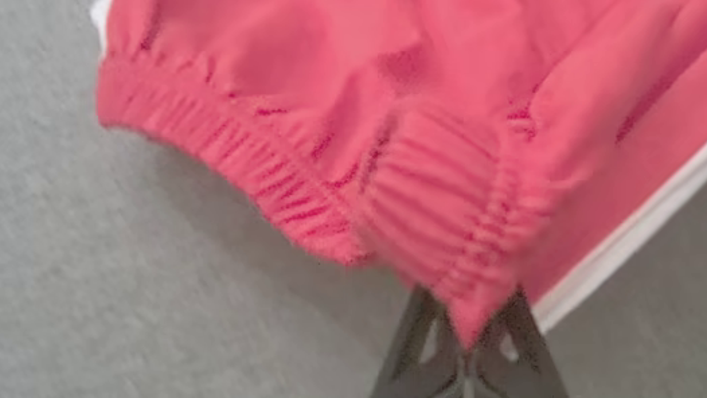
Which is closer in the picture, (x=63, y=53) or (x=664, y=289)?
(x=664, y=289)

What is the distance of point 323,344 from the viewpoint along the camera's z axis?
19.0cm

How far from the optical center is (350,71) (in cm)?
21.1

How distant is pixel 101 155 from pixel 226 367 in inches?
3.19

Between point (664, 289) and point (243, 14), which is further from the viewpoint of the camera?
point (243, 14)

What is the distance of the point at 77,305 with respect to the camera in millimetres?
197

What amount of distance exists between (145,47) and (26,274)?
7.6 centimetres

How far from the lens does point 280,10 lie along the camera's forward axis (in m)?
0.23

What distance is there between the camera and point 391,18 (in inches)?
8.80

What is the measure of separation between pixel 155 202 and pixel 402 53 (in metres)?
0.09

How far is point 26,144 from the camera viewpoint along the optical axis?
0.738 feet

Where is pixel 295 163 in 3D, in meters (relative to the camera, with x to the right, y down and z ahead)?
(-0.016, -0.010, 0.195)

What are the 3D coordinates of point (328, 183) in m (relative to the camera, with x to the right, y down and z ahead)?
(-0.006, -0.004, 0.190)

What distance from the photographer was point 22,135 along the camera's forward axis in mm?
227

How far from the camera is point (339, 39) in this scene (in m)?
0.22

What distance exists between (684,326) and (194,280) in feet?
0.49

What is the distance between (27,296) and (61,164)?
0.04m

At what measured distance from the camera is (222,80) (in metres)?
0.21

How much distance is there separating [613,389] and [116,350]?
0.14 metres

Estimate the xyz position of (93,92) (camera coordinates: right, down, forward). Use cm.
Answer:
(-8.4, -3.5, 23.5)
